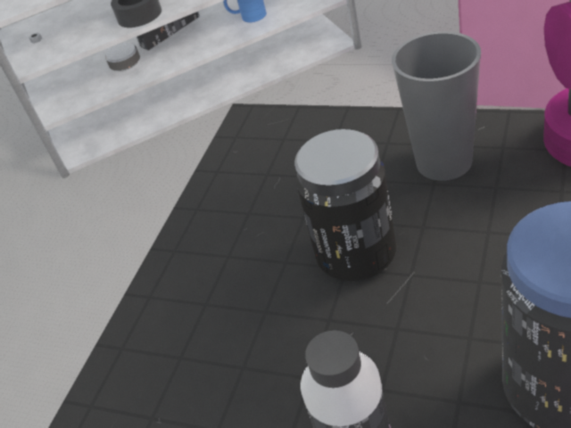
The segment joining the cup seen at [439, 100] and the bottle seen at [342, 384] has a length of 0.26 metres.
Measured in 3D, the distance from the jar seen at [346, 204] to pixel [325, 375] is 0.15 metres.
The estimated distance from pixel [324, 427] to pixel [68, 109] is 1.55 metres.
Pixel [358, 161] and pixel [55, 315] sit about 1.19 metres from each other.
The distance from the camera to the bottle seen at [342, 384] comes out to 0.41 metres.
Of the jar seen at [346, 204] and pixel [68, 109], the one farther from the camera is pixel [68, 109].
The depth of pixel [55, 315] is 1.55 metres.
